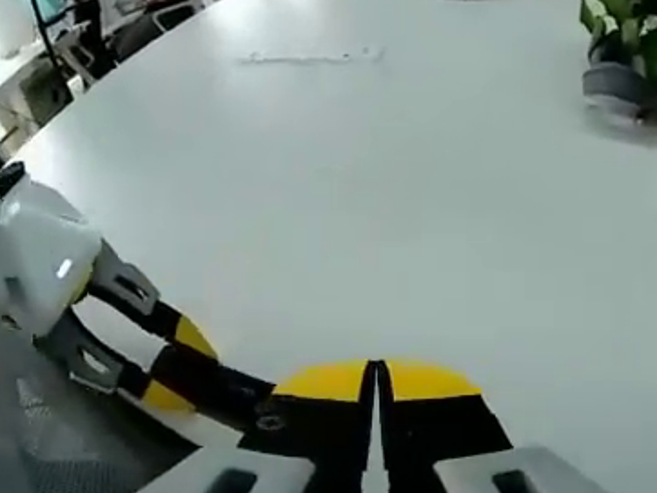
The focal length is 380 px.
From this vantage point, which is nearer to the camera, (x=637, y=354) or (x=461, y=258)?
(x=637, y=354)

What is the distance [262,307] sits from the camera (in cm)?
31.9

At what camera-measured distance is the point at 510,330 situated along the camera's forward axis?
26.0 centimetres

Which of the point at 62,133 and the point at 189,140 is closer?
the point at 189,140

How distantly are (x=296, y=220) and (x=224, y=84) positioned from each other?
38.2 cm

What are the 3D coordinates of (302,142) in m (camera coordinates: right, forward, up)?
(-0.034, 0.455, 0.127)

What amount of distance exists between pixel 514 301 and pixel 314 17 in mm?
781

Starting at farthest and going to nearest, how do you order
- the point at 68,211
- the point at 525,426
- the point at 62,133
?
the point at 62,133
the point at 525,426
the point at 68,211

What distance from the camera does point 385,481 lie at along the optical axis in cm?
21.6

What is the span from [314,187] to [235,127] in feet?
0.63

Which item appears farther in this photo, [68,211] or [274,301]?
[274,301]

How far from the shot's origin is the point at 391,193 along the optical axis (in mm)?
372

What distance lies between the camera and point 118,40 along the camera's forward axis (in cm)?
193.0

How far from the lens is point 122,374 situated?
226 millimetres

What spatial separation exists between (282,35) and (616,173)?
69.3cm

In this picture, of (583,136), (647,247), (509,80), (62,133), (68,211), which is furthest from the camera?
(62,133)

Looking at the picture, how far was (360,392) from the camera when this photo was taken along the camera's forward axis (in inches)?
3.51

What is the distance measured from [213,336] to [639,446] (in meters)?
0.34

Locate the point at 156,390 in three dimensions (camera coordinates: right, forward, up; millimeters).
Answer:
(-122, 238, -106)

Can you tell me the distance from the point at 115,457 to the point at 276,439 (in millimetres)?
281

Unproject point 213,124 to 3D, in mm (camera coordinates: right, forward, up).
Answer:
(-174, 527, 175)

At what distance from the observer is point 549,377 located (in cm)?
22.9

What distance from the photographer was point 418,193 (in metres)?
0.36
